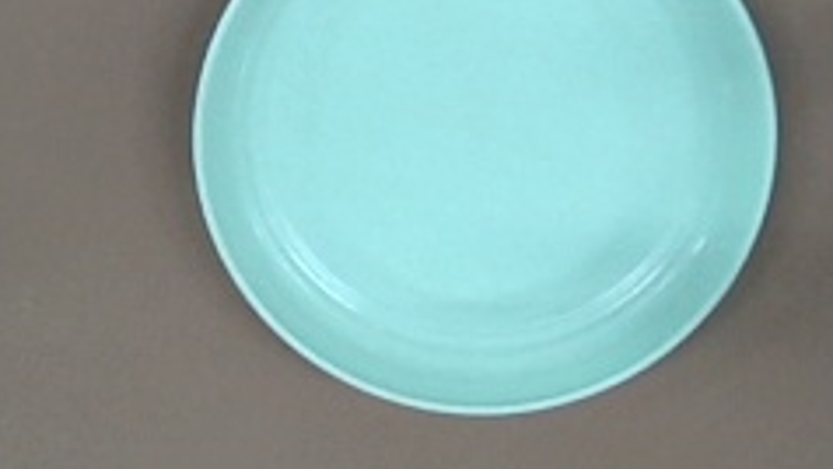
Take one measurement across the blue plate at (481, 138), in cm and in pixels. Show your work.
True size ~ 19.8 cm
Opposite edges: (194, 136), (775, 136)
Apparent size = 775 - 194 = 581 px
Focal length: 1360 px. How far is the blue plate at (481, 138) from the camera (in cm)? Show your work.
Depth = focal length * true size / apparent size = 1360 * 19.8 / 581 = 46.3 cm
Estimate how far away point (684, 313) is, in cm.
48.0
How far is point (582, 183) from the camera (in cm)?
48.3
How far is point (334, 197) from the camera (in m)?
0.489
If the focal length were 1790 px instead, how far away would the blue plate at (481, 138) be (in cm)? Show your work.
Depth = focal length * true size / apparent size = 1790 * 19.8 / 581 = 61.0 cm
